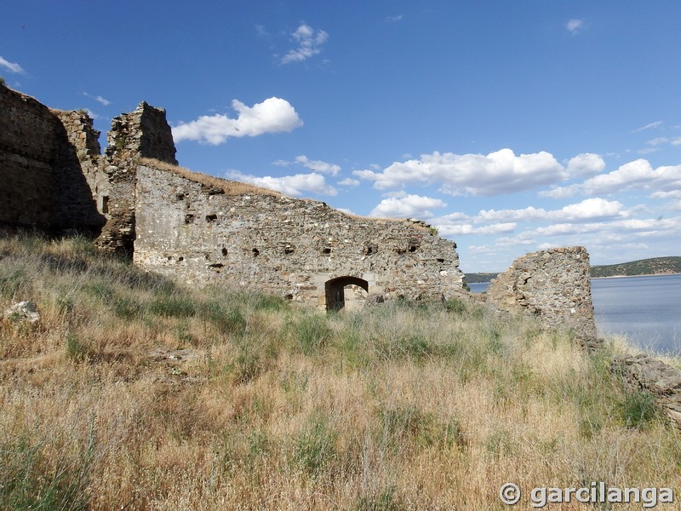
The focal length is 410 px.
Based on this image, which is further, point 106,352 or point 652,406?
point 106,352

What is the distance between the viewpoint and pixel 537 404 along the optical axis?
4.22m

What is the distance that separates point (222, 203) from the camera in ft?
37.6

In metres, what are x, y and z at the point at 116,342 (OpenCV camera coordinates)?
(-2.89, 1.13, 5.32)

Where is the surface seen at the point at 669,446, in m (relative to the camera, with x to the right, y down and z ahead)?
(2.75, 1.60, 3.45)

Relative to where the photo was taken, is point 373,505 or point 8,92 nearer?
point 373,505

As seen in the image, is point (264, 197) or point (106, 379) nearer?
point (106, 379)

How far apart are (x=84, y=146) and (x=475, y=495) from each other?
15.5 meters

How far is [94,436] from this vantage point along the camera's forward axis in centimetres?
288

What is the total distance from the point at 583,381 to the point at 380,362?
2380 mm

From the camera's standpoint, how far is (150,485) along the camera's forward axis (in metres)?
2.73

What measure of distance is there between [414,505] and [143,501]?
174 centimetres

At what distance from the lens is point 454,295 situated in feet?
35.1

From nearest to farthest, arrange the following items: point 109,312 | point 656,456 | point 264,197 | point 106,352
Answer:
point 656,456 → point 106,352 → point 109,312 → point 264,197

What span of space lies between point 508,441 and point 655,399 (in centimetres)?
198

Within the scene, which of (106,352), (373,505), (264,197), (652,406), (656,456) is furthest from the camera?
(264,197)

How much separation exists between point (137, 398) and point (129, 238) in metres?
9.79

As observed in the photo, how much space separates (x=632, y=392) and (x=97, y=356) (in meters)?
5.94

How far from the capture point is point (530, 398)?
4.41 meters

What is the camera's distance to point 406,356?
18.9 feet

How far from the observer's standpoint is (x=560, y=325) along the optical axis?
930 cm

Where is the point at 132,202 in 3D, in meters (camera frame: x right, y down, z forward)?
(-6.30, -1.61, 12.49)

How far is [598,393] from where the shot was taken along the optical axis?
4422 mm
